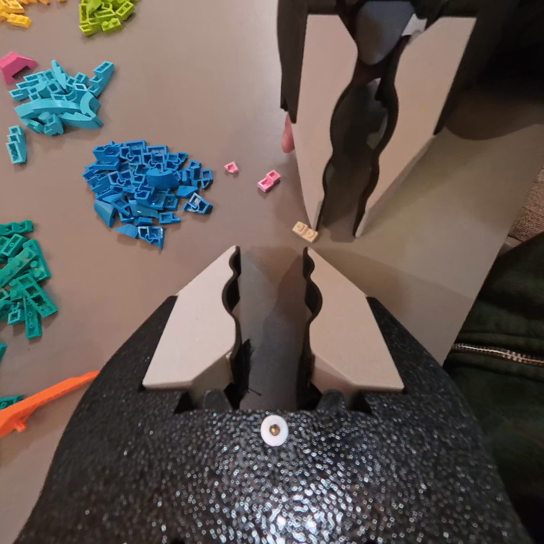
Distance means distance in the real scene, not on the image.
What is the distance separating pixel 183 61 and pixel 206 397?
25.9 centimetres

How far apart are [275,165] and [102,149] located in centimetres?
13.0

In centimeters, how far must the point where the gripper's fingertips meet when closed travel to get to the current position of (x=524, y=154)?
19.8

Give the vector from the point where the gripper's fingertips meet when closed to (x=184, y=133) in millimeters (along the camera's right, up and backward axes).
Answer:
(-70, 95, -30)

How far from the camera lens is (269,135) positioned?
0.586 feet

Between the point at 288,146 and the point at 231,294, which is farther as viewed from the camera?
the point at 288,146

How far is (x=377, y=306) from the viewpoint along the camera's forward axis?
0.292ft

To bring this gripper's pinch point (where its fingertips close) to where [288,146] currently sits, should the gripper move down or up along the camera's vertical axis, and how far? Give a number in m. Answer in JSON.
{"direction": "up", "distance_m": 0.070}

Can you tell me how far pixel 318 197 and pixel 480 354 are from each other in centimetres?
15.0

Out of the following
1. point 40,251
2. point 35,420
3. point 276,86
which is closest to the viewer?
point 35,420

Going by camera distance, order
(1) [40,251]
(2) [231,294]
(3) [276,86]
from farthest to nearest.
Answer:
(3) [276,86], (1) [40,251], (2) [231,294]

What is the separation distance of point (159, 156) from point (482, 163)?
9.40 inches

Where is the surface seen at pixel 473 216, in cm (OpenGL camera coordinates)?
(14.1, 3.9, -16.0)

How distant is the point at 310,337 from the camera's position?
0.249 ft

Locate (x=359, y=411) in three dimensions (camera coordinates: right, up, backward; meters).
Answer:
(0.025, -0.039, -0.064)

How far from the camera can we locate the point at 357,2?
0.097 metres

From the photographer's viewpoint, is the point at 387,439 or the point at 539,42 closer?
the point at 387,439

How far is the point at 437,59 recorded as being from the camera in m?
0.100

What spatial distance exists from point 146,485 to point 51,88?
10.92 inches

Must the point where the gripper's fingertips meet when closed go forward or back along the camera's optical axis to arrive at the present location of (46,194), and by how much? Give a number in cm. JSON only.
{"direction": "forward", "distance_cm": 2.3}

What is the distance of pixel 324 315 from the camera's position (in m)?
0.084

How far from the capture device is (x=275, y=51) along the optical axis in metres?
0.194

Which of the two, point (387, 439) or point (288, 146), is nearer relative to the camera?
point (387, 439)

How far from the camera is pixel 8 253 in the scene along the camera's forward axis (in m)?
0.161

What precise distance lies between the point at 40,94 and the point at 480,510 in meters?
0.330

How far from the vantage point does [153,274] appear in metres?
0.161

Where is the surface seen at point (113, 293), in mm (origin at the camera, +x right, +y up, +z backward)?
(-110, -15, -159)
